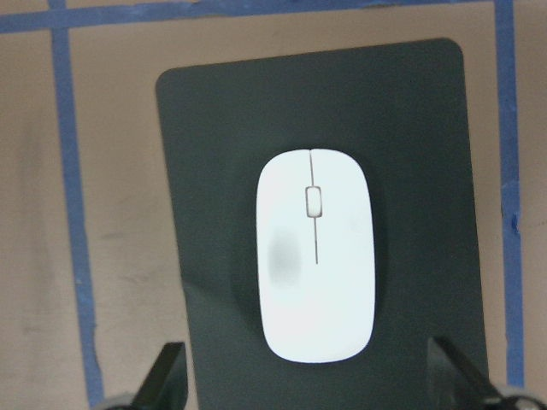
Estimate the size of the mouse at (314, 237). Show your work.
Actual size ~ 11.0 cm
Endpoints: (311, 149), (319, 362)
Size in the image = sqrt((319 - 311)**2 + (362 - 149)**2) = 213 px
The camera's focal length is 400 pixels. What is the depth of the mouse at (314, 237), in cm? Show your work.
Distance = focal length * actual size / size in the image = 400 * 11.0 / 213 = 20.7 cm
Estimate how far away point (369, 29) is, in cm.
21.0
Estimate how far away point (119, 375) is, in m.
0.225
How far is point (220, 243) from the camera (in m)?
0.219
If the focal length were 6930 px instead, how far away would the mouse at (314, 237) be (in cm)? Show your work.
Distance = focal length * actual size / size in the image = 6930 * 11.0 / 213 = 357.9 cm
